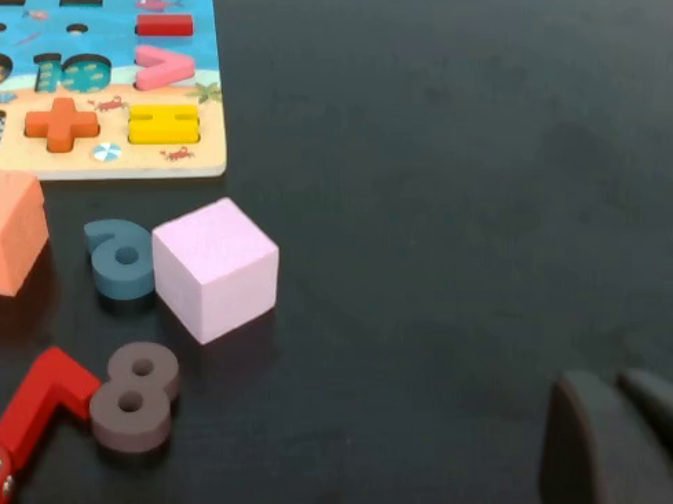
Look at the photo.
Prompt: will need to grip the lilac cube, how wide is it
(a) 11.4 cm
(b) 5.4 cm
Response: b

